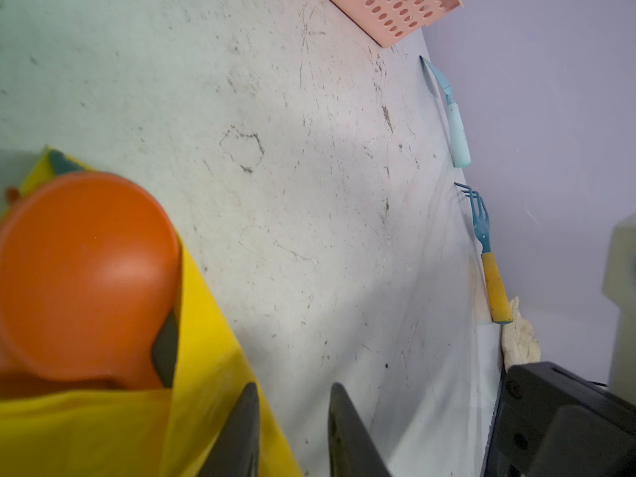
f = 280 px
1. Looking at this photo, what's the depth of point (264, 62)?
0.156 m
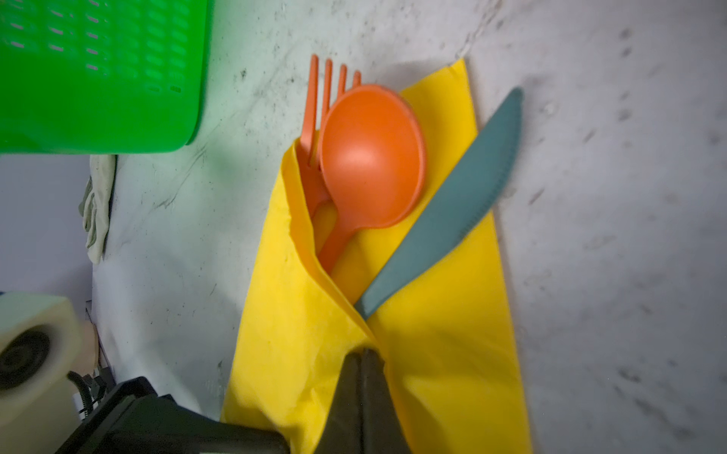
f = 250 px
2. Looking at this photo, what's the depth of point (529, 165)?
0.067 m
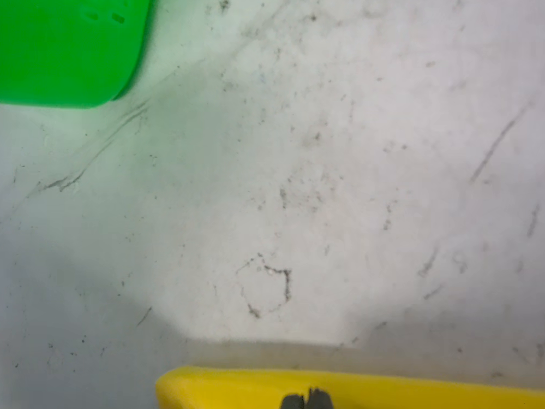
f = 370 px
3. Looking at this photo, what's the depth of point (408, 343)?
0.098 m
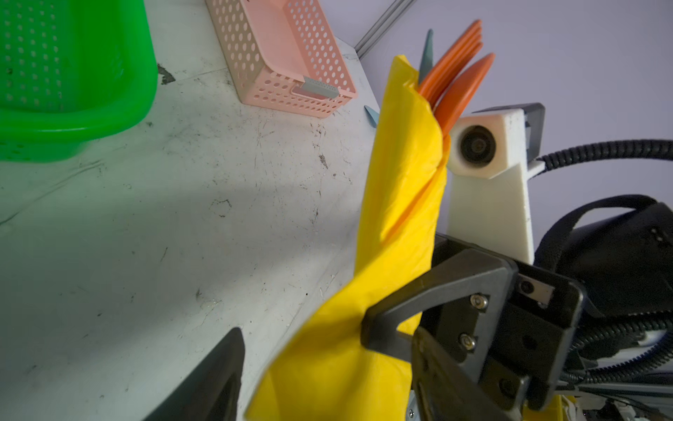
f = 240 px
4. Looking at this photo, what's the depth of point (270, 356)?
0.251 m
